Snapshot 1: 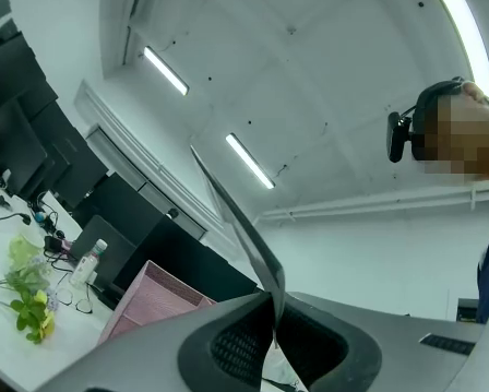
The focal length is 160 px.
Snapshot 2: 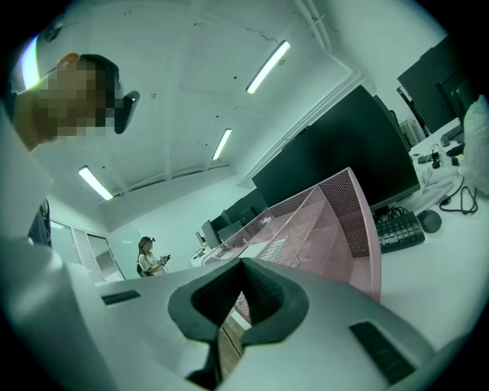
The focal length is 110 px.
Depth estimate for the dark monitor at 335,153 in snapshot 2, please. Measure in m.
About 0.25 m.

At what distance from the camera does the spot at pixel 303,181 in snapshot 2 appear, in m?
About 0.35 m.

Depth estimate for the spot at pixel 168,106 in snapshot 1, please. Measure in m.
About 3.26 m.

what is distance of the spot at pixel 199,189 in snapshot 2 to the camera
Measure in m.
About 3.62 m.

